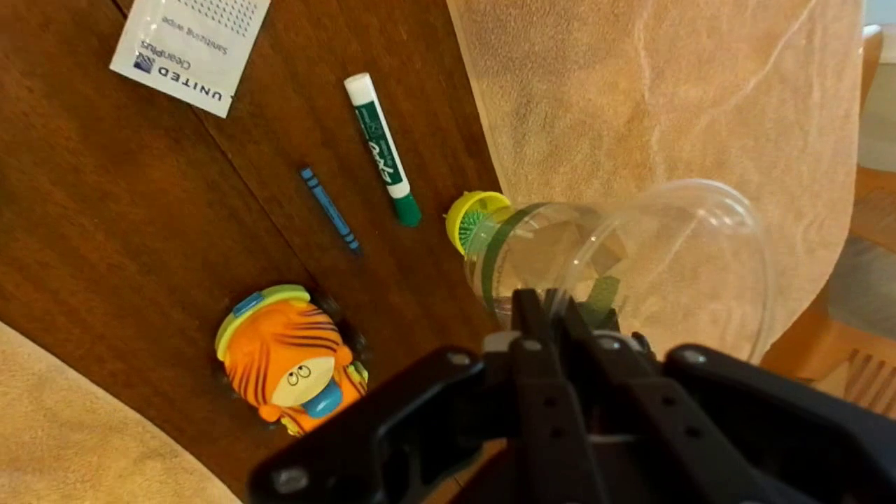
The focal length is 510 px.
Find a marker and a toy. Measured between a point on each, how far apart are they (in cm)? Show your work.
Marker: pixel (359, 85), depth ≈ 35.0 cm
Toy: pixel (297, 375), depth ≈ 34.1 cm
Difference across the image ≈ 20.0 cm
Depth difference = 35.0 − 34.1 = 0.9 cm
Distance = √(difference across the image² + depth difference²) = √(20.0² + 0.9²) = 20.0 cm
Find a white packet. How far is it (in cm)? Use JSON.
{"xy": [187, 37], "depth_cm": 30.3}
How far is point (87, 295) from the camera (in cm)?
32.1
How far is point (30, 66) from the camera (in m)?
0.27
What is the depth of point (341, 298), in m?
0.41
